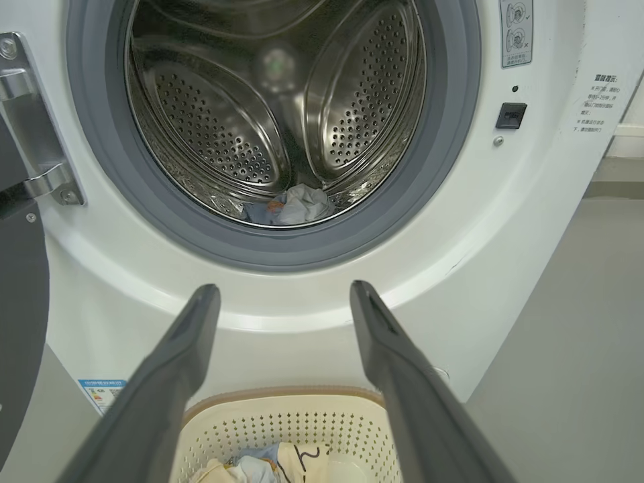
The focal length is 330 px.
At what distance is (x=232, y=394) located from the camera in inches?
15.55

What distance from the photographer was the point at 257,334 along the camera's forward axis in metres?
0.375

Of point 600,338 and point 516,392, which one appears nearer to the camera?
point 516,392

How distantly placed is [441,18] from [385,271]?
0.763 ft

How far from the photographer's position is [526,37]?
0.808ft

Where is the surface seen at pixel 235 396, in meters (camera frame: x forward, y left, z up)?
(0.395, 0.106, -0.189)

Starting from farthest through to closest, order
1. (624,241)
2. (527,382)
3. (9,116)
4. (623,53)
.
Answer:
1. (624,241)
2. (527,382)
3. (623,53)
4. (9,116)

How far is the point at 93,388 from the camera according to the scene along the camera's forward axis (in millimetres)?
400

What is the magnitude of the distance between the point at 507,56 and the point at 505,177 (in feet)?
0.341

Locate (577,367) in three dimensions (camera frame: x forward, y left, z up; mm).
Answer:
(608, -451, -223)

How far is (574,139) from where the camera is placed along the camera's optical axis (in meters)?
0.282

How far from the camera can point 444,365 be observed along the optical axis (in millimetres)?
455

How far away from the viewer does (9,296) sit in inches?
8.09

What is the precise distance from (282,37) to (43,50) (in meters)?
0.365

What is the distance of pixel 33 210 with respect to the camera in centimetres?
22.2

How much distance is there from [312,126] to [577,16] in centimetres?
39.6

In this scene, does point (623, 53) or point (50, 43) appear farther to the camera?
point (623, 53)

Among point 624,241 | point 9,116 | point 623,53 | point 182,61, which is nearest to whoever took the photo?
point 9,116

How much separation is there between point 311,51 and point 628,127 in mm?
1313

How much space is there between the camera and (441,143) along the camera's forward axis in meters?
0.289

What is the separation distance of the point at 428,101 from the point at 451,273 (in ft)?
0.568

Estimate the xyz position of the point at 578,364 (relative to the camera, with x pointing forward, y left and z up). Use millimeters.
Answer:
(613, -457, -220)

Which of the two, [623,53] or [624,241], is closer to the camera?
[623,53]
